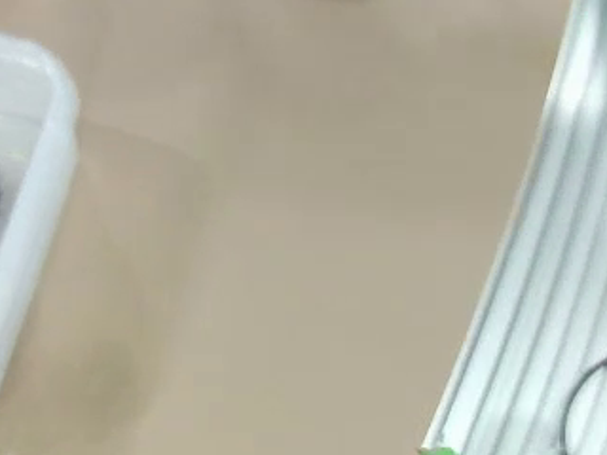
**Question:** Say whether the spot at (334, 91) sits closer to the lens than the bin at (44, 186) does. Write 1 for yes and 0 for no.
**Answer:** 0

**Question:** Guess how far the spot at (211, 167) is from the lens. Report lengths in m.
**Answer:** 0.528 meters.

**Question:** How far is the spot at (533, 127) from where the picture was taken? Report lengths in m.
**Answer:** 0.562 meters.

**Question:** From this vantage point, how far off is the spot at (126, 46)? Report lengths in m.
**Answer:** 0.551 meters.

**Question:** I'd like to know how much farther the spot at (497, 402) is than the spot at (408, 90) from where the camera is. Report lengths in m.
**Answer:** 0.090 meters.

